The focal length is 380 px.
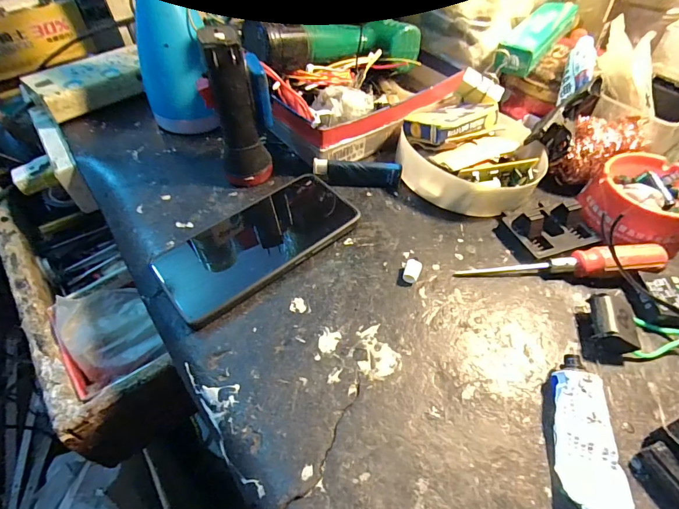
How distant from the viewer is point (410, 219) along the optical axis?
33.8 centimetres

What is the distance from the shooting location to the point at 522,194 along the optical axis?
0.34 metres

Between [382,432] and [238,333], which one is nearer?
[382,432]

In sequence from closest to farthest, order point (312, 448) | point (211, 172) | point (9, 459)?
1. point (312, 448)
2. point (211, 172)
3. point (9, 459)

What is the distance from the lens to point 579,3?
0.44 metres

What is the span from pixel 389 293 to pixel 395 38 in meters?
0.27

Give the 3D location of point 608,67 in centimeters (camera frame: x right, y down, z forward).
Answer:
(25.2, -17.5, 35.8)

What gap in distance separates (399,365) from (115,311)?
11.16 inches

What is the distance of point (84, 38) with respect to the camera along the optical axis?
52.9 cm

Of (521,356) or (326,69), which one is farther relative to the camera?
(326,69)

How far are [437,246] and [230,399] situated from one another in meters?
0.20

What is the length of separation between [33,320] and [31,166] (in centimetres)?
18.8

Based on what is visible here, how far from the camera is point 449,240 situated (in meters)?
0.32

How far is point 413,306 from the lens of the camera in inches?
11.00

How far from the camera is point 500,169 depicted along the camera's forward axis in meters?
0.32

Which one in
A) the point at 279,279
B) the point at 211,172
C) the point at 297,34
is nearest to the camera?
the point at 279,279

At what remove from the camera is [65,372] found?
0.32m

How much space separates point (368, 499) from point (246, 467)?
0.07m

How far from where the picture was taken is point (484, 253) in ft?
1.04

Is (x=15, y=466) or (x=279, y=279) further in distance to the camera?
(x=15, y=466)

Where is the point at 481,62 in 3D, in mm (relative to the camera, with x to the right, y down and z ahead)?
(151, -205, 408)

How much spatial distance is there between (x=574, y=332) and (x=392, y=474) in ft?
0.54

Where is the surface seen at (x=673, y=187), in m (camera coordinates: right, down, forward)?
(0.280, -0.056, 0.321)
